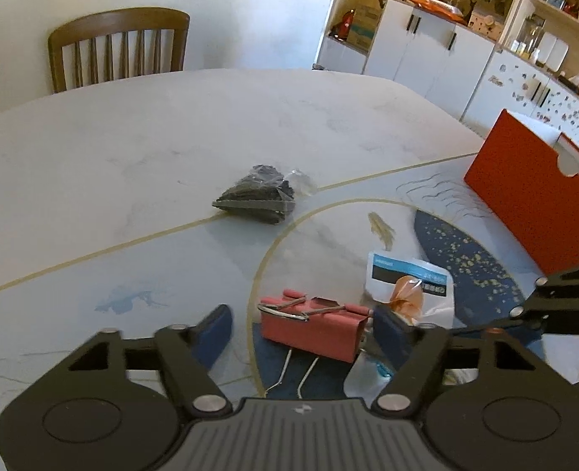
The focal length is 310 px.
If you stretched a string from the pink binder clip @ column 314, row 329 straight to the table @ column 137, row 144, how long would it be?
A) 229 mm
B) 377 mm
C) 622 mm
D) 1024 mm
A) 229 mm
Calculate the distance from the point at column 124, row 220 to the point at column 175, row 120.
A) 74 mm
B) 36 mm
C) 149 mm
C) 149 mm
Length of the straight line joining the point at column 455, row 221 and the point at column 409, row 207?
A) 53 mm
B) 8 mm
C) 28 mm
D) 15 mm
A) 53 mm
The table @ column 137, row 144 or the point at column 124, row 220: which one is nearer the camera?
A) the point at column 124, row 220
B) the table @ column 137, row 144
A) the point at column 124, row 220
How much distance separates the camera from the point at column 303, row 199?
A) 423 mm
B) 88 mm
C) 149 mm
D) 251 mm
D) 251 mm
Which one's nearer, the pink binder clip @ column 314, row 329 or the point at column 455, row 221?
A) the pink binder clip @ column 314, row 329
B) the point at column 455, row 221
A) the pink binder clip @ column 314, row 329
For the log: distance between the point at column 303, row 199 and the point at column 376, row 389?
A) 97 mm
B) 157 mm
B) 157 mm
